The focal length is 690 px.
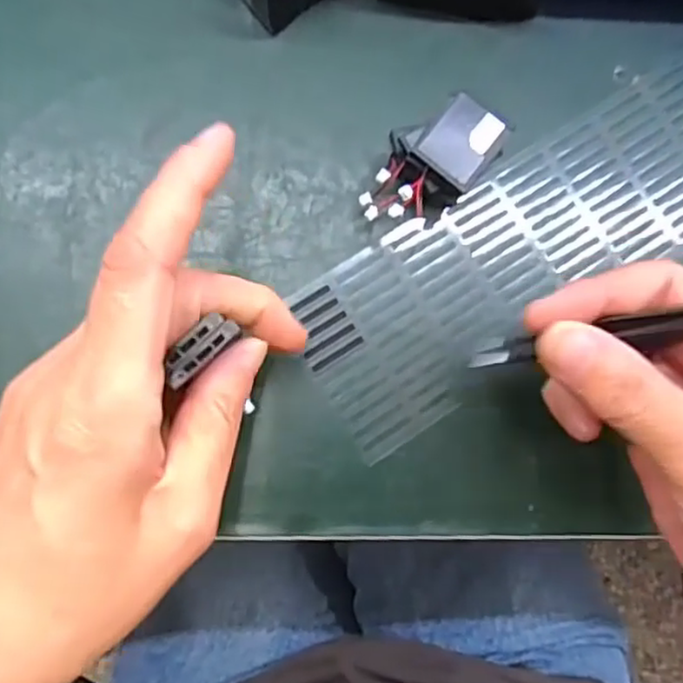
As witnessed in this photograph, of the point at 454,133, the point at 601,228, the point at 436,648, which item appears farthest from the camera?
the point at 436,648

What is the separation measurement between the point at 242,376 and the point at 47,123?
13.1 centimetres

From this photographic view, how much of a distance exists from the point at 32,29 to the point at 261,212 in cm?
11.1

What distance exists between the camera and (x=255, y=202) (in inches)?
10.60

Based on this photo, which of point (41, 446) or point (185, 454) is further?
point (185, 454)

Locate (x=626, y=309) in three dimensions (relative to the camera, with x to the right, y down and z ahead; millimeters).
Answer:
(87, -10, 212)

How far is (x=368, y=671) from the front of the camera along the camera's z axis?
39.0cm

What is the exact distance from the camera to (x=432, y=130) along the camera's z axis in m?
0.253

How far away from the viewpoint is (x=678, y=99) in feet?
0.966

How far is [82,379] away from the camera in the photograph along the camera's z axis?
0.562ft

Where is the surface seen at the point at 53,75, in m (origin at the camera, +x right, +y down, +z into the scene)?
(-0.109, -0.101, 0.264)

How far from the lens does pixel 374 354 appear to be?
0.270m

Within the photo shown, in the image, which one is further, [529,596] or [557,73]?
[529,596]

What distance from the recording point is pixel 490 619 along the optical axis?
16.26 inches

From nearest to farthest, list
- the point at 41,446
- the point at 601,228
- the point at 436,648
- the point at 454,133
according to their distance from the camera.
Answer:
the point at 41,446
the point at 454,133
the point at 601,228
the point at 436,648

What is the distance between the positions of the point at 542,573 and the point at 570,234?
0.232 m

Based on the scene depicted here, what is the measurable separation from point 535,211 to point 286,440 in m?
0.136

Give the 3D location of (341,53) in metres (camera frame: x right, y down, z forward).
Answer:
(0.000, -0.116, 0.280)

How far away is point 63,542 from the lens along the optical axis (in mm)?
172

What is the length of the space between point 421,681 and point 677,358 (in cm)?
26.0

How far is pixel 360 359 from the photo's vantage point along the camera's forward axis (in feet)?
0.883

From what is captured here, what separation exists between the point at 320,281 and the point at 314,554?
0.787ft

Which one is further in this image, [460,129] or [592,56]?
[592,56]
